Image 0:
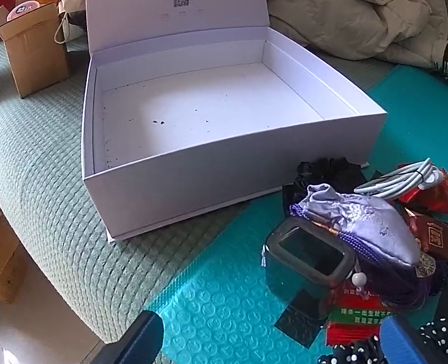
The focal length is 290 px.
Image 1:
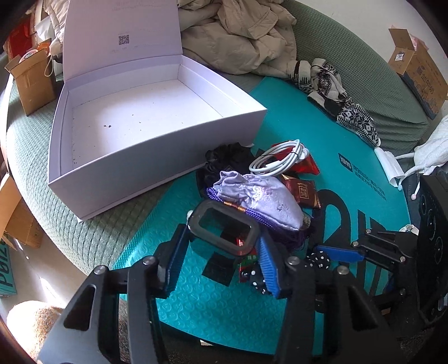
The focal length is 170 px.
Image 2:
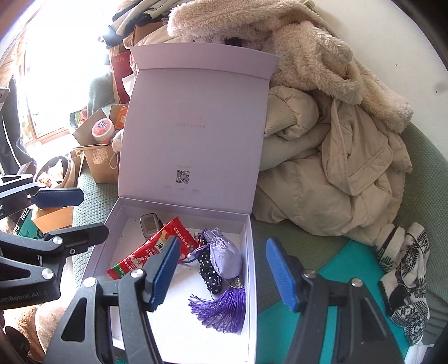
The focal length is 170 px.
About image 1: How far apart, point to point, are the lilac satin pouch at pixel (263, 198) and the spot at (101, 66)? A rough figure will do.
About 369 mm

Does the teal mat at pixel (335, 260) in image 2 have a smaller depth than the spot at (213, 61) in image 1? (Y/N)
Y

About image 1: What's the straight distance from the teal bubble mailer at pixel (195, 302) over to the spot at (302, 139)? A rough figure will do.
About 353 mm

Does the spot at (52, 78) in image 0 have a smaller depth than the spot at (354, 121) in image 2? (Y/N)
N

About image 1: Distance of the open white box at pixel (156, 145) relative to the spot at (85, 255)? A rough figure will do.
About 153 mm

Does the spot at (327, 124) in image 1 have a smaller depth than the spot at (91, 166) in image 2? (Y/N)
N

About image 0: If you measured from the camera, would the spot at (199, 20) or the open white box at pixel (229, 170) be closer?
The open white box at pixel (229, 170)

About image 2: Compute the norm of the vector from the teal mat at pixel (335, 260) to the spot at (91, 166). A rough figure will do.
About 561 mm

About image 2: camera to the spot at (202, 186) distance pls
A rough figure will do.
About 256 mm

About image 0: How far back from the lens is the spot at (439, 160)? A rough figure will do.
About 318 mm

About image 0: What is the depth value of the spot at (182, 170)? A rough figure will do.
About 208 mm

